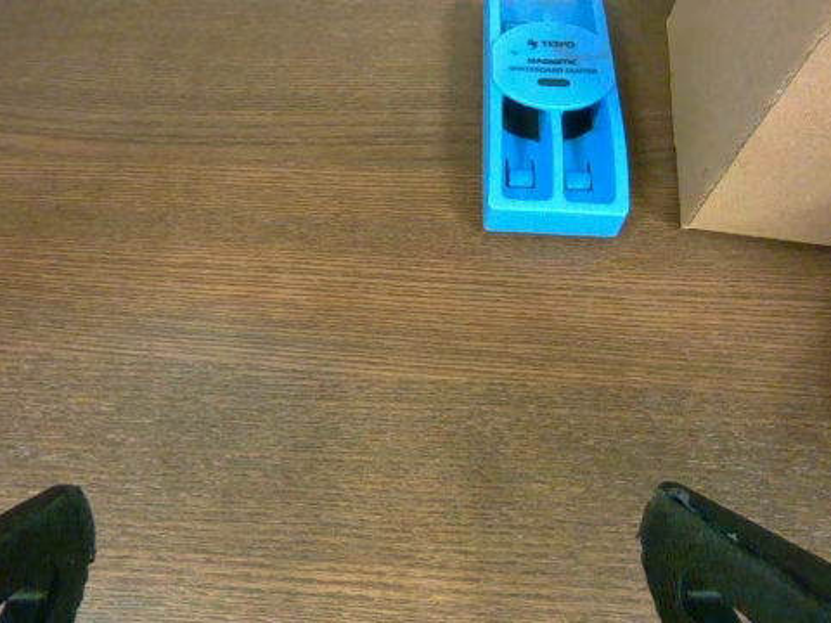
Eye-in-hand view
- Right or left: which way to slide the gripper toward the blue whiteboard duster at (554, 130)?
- right
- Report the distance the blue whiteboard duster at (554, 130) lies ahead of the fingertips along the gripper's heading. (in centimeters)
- 16.1cm
